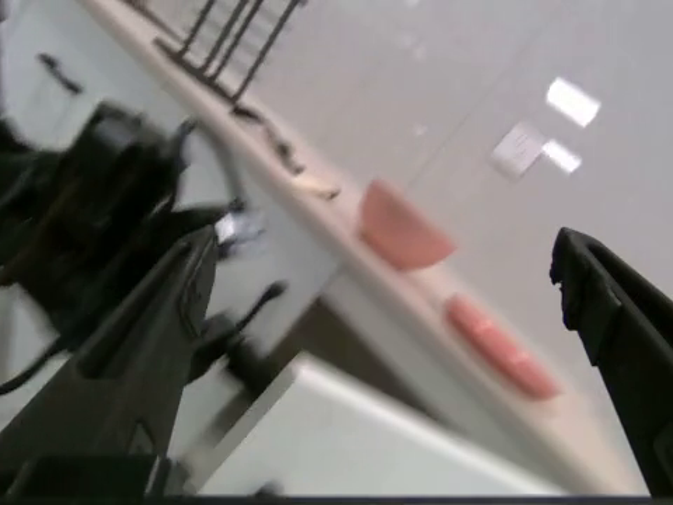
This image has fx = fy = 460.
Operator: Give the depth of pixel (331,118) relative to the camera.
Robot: 1.232 metres
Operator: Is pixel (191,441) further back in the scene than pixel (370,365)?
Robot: yep
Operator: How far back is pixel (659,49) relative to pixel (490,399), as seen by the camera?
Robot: 0.485 metres
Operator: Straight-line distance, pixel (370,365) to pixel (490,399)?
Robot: 0.133 metres
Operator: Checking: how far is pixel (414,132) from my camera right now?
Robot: 1.128 metres
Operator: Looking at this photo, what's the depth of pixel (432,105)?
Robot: 1.115 metres
